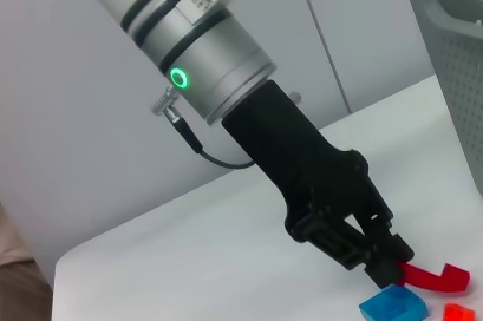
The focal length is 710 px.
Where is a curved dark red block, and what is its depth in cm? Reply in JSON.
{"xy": [432, 276], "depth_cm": 46.4}
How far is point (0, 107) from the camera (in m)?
0.748
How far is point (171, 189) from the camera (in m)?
0.819
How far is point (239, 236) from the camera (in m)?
0.651
